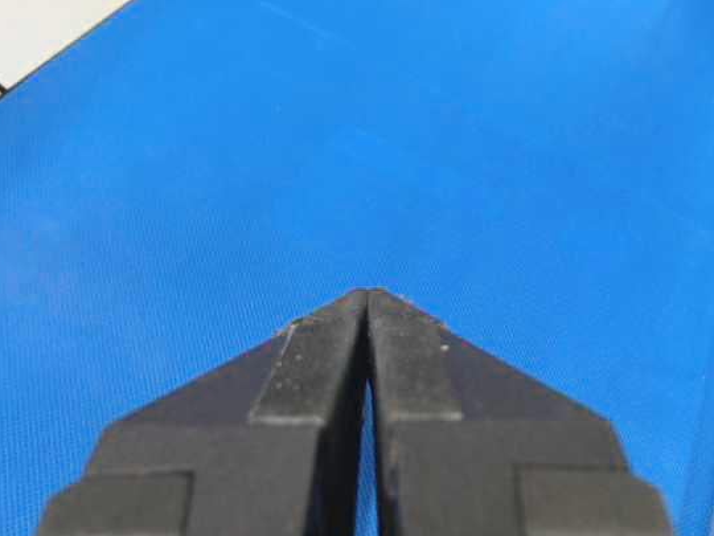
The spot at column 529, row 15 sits 17 inches from the camera.
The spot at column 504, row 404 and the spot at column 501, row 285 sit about 8 inches from each other.
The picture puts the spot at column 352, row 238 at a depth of 12 inches.
